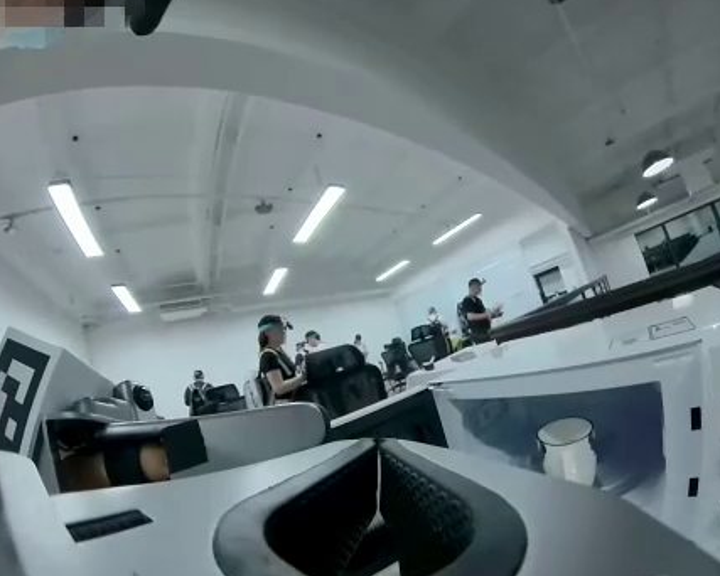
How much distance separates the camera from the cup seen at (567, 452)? 0.203m.
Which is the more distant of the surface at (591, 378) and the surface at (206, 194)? The surface at (206, 194).
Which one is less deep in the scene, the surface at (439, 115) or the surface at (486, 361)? The surface at (486, 361).
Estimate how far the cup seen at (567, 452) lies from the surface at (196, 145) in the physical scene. 3.212m.
